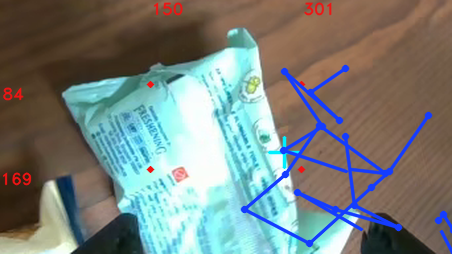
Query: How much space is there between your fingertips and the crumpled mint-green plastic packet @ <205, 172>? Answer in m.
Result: 0.060 meters
